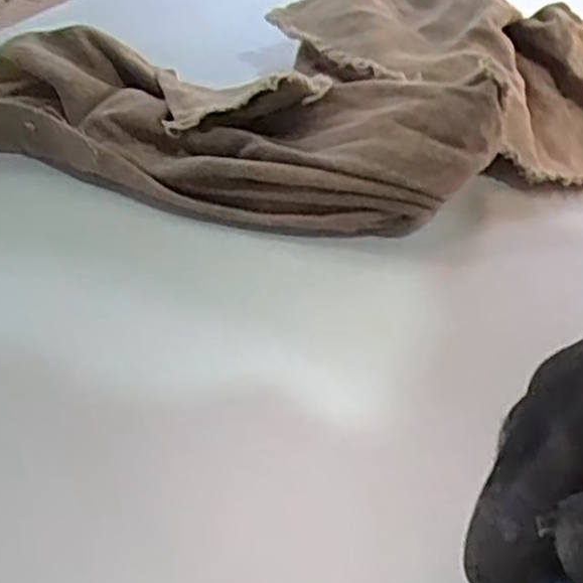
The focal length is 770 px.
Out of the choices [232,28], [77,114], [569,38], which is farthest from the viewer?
[232,28]

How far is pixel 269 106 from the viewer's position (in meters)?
0.306

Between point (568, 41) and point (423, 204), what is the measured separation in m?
0.142

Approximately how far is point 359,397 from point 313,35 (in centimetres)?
18.7

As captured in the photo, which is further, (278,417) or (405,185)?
(405,185)

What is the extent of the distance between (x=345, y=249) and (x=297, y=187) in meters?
0.028

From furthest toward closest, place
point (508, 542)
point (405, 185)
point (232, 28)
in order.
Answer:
point (232, 28), point (405, 185), point (508, 542)

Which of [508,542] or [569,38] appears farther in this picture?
[569,38]

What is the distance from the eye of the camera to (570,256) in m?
0.291

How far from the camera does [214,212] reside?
0.289m

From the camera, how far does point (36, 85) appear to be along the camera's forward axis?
1.028 ft

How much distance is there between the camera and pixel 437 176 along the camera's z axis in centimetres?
28.0

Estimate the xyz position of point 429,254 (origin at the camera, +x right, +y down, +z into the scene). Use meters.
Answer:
(0.052, -0.014, 0.288)

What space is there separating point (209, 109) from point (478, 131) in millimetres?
101

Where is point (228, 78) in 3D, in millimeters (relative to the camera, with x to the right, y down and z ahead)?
(-45, -151, 565)

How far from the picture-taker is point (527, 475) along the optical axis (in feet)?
0.505

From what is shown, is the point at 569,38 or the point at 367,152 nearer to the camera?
the point at 367,152

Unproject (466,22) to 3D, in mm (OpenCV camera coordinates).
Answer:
(79, -120, 353)

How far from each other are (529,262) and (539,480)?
147mm

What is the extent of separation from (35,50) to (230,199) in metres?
0.100

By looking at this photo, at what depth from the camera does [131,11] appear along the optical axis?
47.5 cm

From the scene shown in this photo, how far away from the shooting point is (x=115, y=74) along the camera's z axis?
1.064ft

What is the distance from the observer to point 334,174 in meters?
0.279
